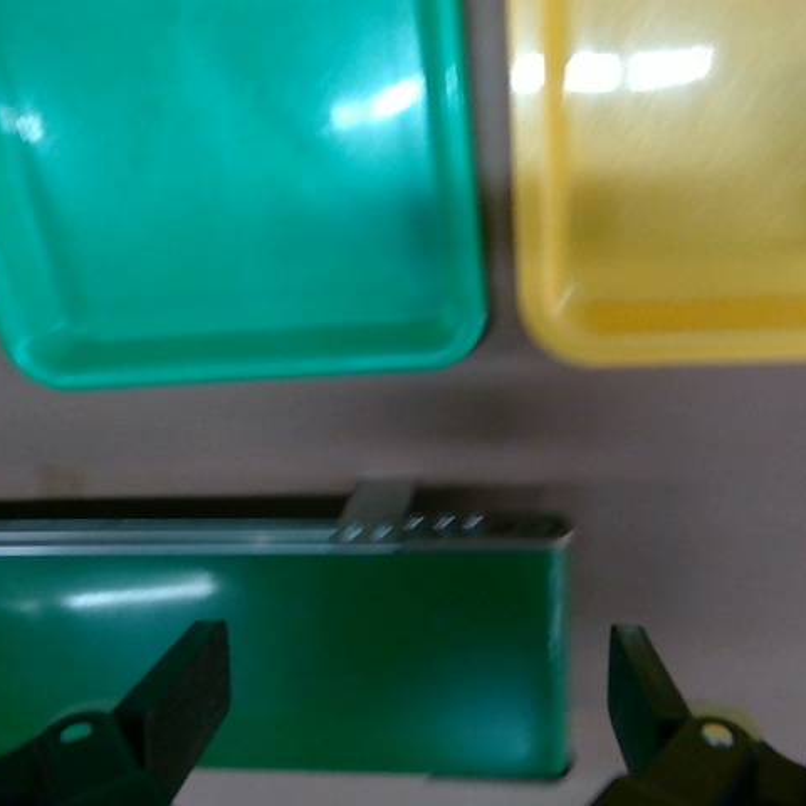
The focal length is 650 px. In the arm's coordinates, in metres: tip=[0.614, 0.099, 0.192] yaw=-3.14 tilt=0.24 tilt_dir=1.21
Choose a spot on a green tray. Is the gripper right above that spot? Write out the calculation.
Green tray: at (204, 188)
Going straight down, the gripper lands at: (474, 396)
Error right in the image ≈ -0.134 m
Error up in the image ≈ 0.107 m
Image right, in the arm's axes = (cos(yaw), sin(yaw)) = (cos(-3.14), sin(-3.14)) = (-1.000, -0.002)
Image up, in the arm's axes = (-sin(yaw), cos(yaw)) = (0.002, -1.000)
Move = error right × image right + error up × image up = -0.134 × (-1.000, -0.002) + 0.107 × (0.002, -1.000) = (0.134, -0.107) m
New position = tip + move = (0.614, 0.099) + (0.134, -0.107) = (0.748, -0.008) m
Length of the move = √(0.134² + (-0.107)²) = 0.171 m
Lined up (within 0.02 m)? 0.171 ≥ 0.02, so no
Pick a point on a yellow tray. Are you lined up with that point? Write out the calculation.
Yellow tray: at (692, 219)
Going straight down, the gripper lands at: (474, 396)
Error right in the image ≈ 0.104 m
Error up in the image ≈ 0.093 m
Image right, in the arm's axes = (cos(yaw), sin(yaw)) = (cos(-3.14), sin(-3.14)) = (-1.000, -0.002)
Image up, in the arm's axes = (-sin(yaw), cos(yaw)) = (0.002, -1.000)
Move = error right × image right + error up × image up = 0.104 × (-1.000, -0.002) + 0.093 × (0.002, -1.000) = (-0.104, -0.093) m
New position = tip + move = (0.614, 0.099) + (-0.104, -0.093) = (0.510, 0.006) m
Length of the move = √((-0.104)² + (-0.093)²) = 0.140 m
Lined up (within 0.02 m)? 0.140 ≥ 0.02, so no
